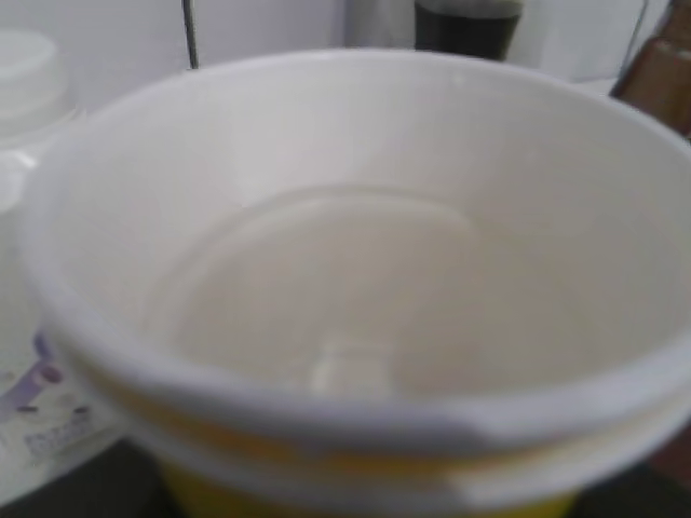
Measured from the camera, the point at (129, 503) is 2.5 inches away.
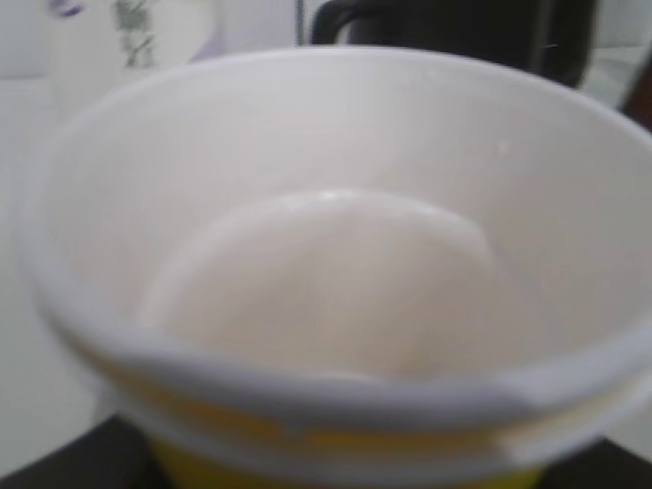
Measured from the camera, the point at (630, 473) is 2.5 inches away.
